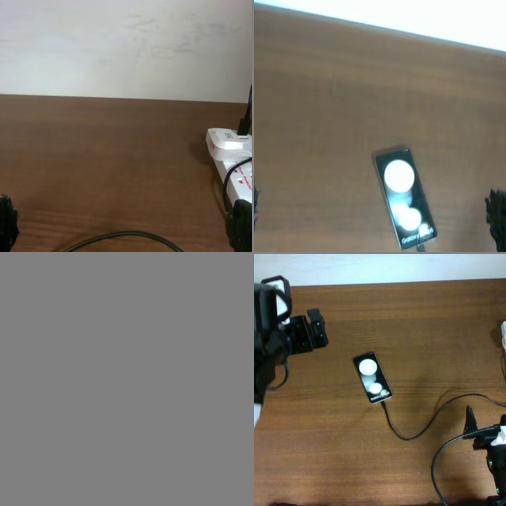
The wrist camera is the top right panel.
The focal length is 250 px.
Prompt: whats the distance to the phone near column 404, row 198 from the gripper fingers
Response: 36.8cm.

